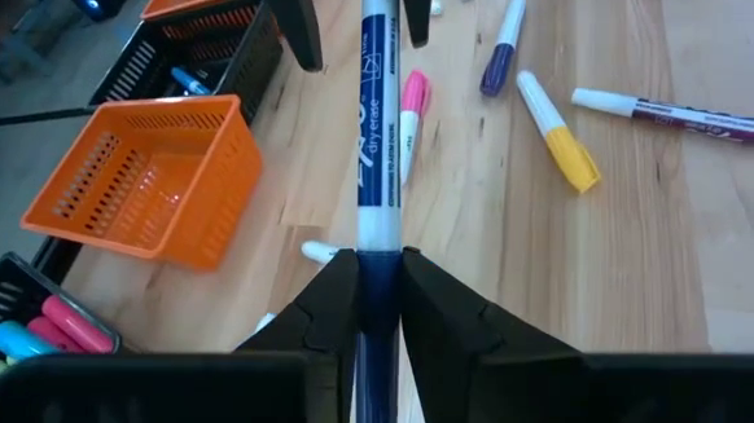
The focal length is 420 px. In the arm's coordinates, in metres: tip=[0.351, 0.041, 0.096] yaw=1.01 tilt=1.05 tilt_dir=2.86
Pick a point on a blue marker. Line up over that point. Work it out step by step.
Blue marker: pixel (371, 130)
Going straight down, the gripper lands at: (380, 270)
Gap right in the picture ≈ 0.009 m (measured parallel to the ground, though from here the point appears left of the landing spot)
Gap up in the picture ≈ 0.025 m
Picture right, in the arm's axes = (cos(yaw), sin(yaw)) = (cos(1.01), sin(1.01)) = (0.532, 0.847)
Picture up, in the arm's axes = (-sin(yaw), cos(yaw)) = (-0.847, 0.532)
Move = gap right × picture right + gap up × picture up = 0.009 × (0.532, 0.847) + 0.025 × (-0.847, 0.532) = (-0.016, 0.021) m
Goal = tip + move = (0.351, 0.041) + (-0.016, 0.021) = (0.335, 0.062) m
Distance to move = √((-0.016)² + 0.021²) = 0.026 m
Lined up before the move (within 0.02 m)? 0.026 ≥ 0.02, so no
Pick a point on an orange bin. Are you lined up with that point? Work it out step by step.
Orange bin: pixel (137, 183)
Going straight down, the gripper lands at: (380, 270)
Gap right in the picture ≈ -0.241 m
Gap up in the picture ≈ 0.170 m
Picture right, in the arm's axes = (cos(yaw), sin(yaw)) = (cos(1.01), sin(1.01)) = (0.532, 0.847)
Picture up, in the arm's axes = (-sin(yaw), cos(yaw)) = (-0.847, 0.532)
Move = gap right × picture right + gap up × picture up = -0.241 × (0.532, 0.847) + 0.170 × (-0.847, 0.532) = (-0.272, -0.114) m
Goal = tip + move = (0.351, 0.041) + (-0.272, -0.114) = (0.079, -0.073) m
Distance to move = √((-0.272)² + (-0.114)²) = 0.295 m
Lined up (within 0.02 m)? 0.295 ≥ 0.02, so no
